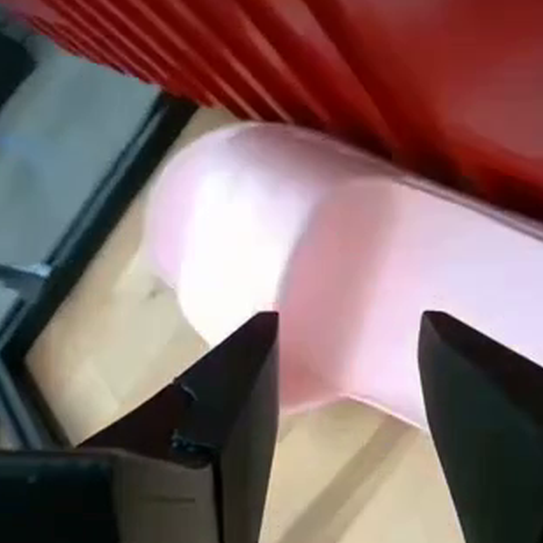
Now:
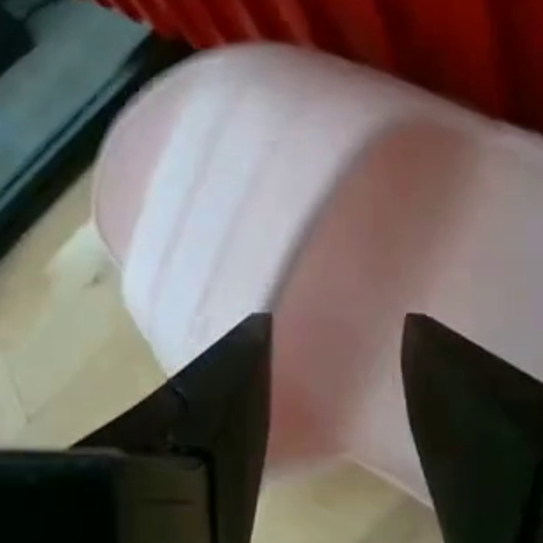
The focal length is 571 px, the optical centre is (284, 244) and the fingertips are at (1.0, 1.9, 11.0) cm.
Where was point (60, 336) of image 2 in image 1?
[133, 340]
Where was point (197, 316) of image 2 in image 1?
[232, 312]
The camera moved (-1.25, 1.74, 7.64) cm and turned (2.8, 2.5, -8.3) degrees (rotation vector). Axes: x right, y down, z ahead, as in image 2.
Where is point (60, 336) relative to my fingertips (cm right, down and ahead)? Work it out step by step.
Match in image 1: (133, 340)
Lens distortion: small
With the camera's turn undone = (133, 340) rotated by (-2.8, -2.5, 8.3) degrees = (90, 345)
Parallax in x = 90 - 60 = 30 px
Pixels from centre = 90 - 284 = -194 px
Depth = (focal length * move right - pixels from centre * move ahead) / parallax = (571 * (-1.25) - (-194) * 7.64) / 30 = (-713.75 - (-1482.16)) / 30 = 768.41 / 30 = 25.6 cm
Right of the camera = (x - centre x) * depth / focal length = (60 - 284) * 25.6 / 571 = -10.0 cm
Down from the camera = (y - centre y) * depth / focal length = (336 - 244) * 25.6 / 571 = 4.1 cm
Offset = (right, down, depth) - fingertips = (-10.0, 4.1, 25.6) - (1.0, 1.9, 11.0) = (-11.0, 2.2, 14.6) cm
Between the fingers? no
